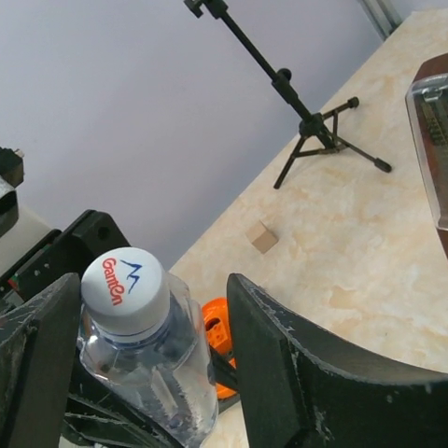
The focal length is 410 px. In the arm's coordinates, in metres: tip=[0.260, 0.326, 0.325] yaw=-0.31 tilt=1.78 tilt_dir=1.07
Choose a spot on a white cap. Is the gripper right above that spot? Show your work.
White cap: pixel (125, 289)
Where the gripper would land: (154, 282)
Gap right in the picture ≈ -0.006 m
Gap up in the picture ≈ -0.006 m
Picture right, in the arm's axes = (cos(yaw), sin(yaw)) = (cos(-0.31), sin(-0.31)) = (0.952, -0.305)
Picture up, in the arm's axes = (-sin(yaw), cos(yaw)) = (0.305, 0.952)
Move = gap right · picture right + gap up · picture up = -0.006 · (0.952, -0.305) + (-0.006) · (0.305, 0.952) = (-0.008, -0.004) m
New position = tip + move = (0.260, 0.326) + (-0.008, -0.004) = (0.252, 0.322) m
Length of the move = √((-0.008)² + (-0.004)²) = 0.009 m
Lined up (within 0.02 m)? 0.009 < 0.02, so yes
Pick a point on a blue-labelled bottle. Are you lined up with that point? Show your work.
Blue-labelled bottle: pixel (144, 354)
Where the gripper would land: (154, 282)
Gap right in the picture ≈ -0.022 m
Gap up in the picture ≈ -0.011 m
Picture right, in the arm's axes = (cos(yaw), sin(yaw)) = (cos(-0.31), sin(-0.31)) = (0.952, -0.305)
Picture up, in the arm's axes = (-sin(yaw), cos(yaw)) = (0.305, 0.952)
Move = gap right · picture right + gap up · picture up = -0.022 · (0.952, -0.305) + (-0.011) · (0.305, 0.952) = (-0.024, -0.004) m
New position = tip + move = (0.260, 0.326) + (-0.024, -0.004) = (0.236, 0.322) m
Length of the move = √((-0.024)² + (-0.004)²) = 0.024 m
Lined up (within 0.02 m)? 0.024 ≥ 0.02, so no
